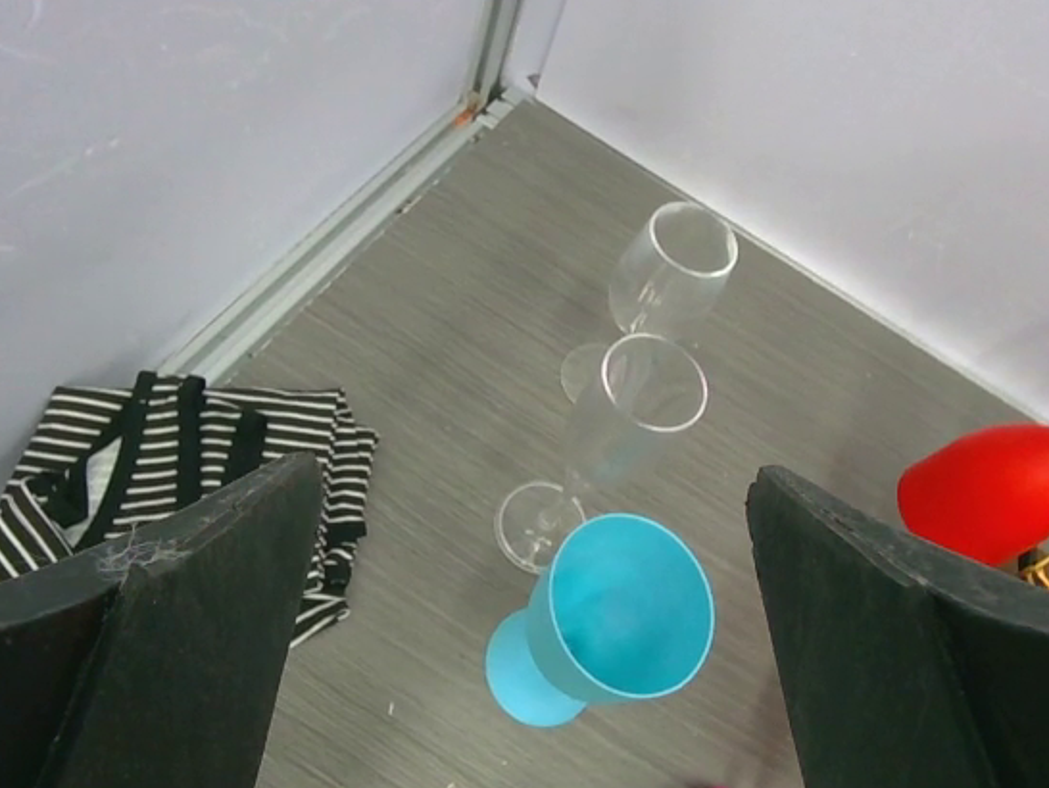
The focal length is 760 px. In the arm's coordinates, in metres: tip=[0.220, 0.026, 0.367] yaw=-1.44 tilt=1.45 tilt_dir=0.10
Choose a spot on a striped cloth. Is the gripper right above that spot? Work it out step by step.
Striped cloth: pixel (114, 462)
Going straight down, the gripper lands at: (376, 728)
Error right in the picture ≈ -0.179 m
Error up in the picture ≈ 0.142 m
Picture right, in the arm's axes = (cos(yaw), sin(yaw)) = (cos(-1.44), sin(-1.44)) = (0.130, -0.991)
Picture up, in the arm's axes = (-sin(yaw), cos(yaw)) = (0.991, 0.130)
Move = error right × picture right + error up × picture up = -0.179 × (0.130, -0.991) + 0.142 × (0.991, 0.130) = (0.117, 0.196) m
Goal = tip + move = (0.220, 0.026) + (0.117, 0.196) = (0.337, 0.222) m
Distance to move = √(0.117² + 0.196²) = 0.228 m
Lined up (within 0.02 m)? 0.228 ≥ 0.02, so no
